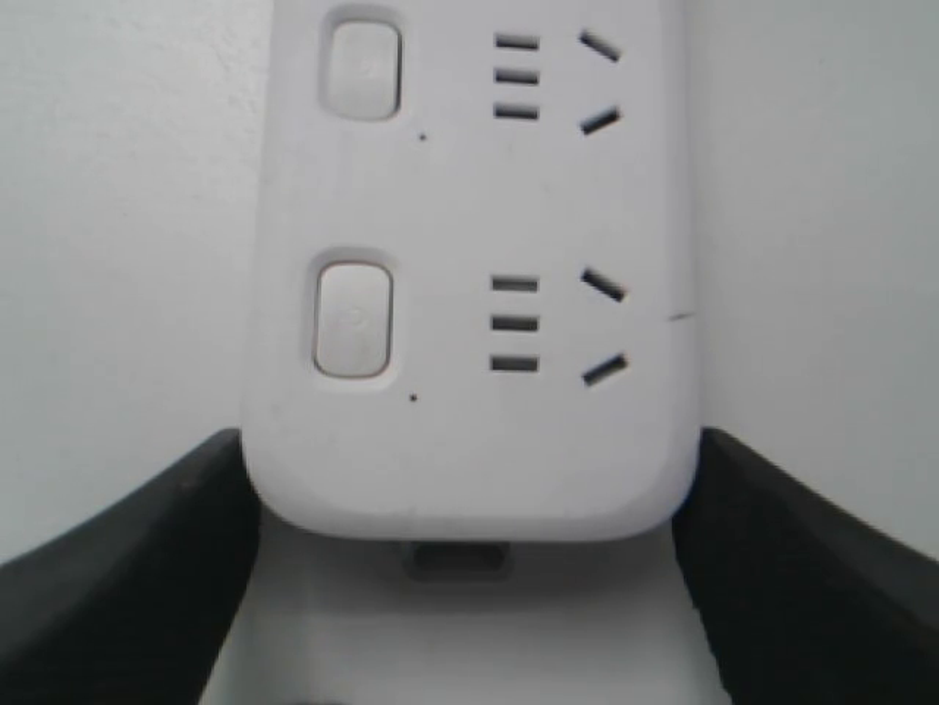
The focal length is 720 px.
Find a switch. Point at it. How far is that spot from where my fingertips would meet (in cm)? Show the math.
Where the fingertips would meet: at (476, 512), depth ≈ 12.0 cm
Switch: at (354, 301), depth ≈ 11.0 cm
Ahead = object depth - fingertip depth = 11.0 - 12.0 = -1.0 cm
Right of the fingertips ≈ -1.9 cm
Down from the fingertips ≈ -3.5 cm
Total distance = √(ahead² + right² + down²) = √((-1.0)² + (-1.9)² + (-3.5)²) = 4.1 cm
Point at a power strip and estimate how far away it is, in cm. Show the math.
Location: (471, 348)
Opposite edges: (257, 270), (690, 270)
Size in pixels = 690 - 257 = 433 px
Actual size ≈ 6.9 cm
Depth = focal length × actual size / size in pixels = 720 × 6.9 / 433 = 11.5 cm
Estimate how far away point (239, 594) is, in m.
0.108
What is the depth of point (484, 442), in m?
0.106
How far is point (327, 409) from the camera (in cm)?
10.6
